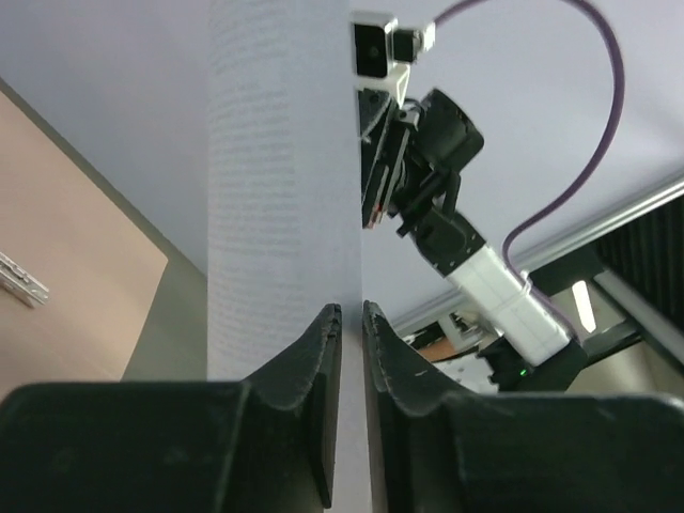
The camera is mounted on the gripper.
### How far in front of the end effector tip, along its axis, is the metal clip near 15,278? A rough figure will do. Tell me briefly.
136mm from the fingertips.

### Is the target, the metal clip near 15,278, left or right of where the fingers are? Tell me briefly.
Hmm, left.

